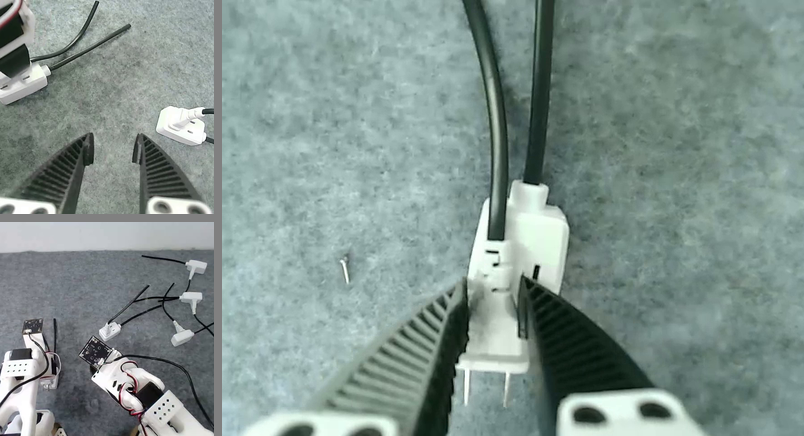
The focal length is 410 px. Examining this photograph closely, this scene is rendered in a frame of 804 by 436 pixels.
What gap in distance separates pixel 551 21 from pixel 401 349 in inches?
3.90

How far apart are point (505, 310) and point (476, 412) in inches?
2.62

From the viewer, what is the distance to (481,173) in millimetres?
137

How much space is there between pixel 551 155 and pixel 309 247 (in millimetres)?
89

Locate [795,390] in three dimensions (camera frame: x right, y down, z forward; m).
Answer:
(0.120, 0.073, 0.172)

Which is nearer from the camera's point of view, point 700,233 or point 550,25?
point 550,25

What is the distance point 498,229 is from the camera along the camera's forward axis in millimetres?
122

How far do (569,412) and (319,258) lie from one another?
108 millimetres

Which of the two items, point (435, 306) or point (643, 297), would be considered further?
point (643, 297)

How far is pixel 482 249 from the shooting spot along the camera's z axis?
125 millimetres

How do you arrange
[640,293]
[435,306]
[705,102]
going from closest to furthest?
[435,306] → [705,102] → [640,293]

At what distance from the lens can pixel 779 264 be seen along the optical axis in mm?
153

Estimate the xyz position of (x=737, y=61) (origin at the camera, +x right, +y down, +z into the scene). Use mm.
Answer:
(72, -50, 131)

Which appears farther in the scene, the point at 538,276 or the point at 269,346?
the point at 269,346

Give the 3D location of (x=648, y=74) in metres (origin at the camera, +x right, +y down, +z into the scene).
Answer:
(0.044, -0.046, 0.131)

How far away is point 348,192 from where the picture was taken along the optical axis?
0.450 ft

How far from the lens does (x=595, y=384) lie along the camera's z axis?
7.9 centimetres

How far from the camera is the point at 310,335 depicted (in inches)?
5.99

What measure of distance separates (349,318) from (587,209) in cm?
9.5

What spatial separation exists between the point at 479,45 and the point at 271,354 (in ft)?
0.44

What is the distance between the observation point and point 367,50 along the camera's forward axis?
4.91 inches

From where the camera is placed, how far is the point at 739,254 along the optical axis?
15.1cm

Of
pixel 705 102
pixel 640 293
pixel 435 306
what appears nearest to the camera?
pixel 435 306
